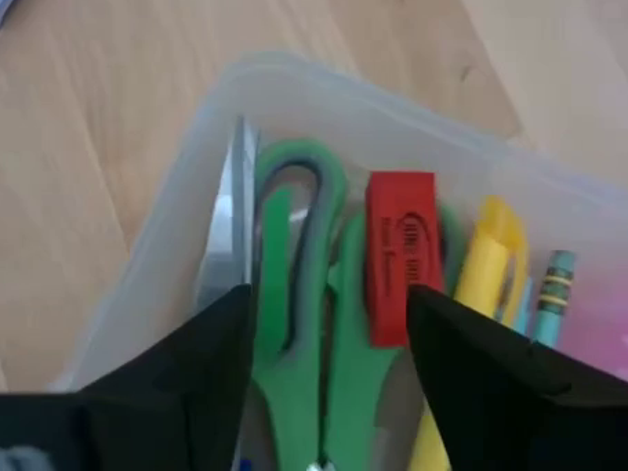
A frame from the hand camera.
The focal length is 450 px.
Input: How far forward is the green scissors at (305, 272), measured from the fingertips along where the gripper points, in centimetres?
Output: 2.0 centimetres along the approach axis.
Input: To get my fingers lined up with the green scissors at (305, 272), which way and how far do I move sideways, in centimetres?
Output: Maybe 0.5 centimetres left.
